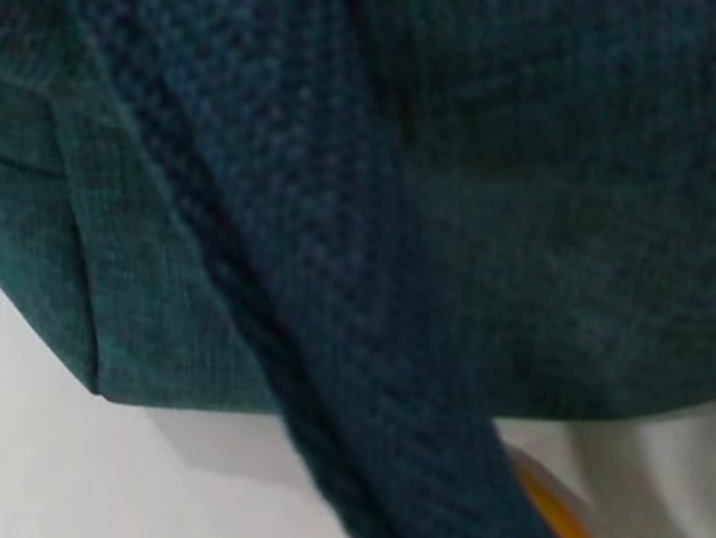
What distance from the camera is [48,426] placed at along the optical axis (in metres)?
0.244

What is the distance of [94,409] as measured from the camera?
249mm

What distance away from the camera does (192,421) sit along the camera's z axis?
24.5cm

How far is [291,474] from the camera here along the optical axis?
23.6 cm

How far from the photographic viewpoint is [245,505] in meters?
0.232

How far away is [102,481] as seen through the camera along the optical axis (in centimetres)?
23.8

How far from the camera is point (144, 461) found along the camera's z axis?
0.781ft
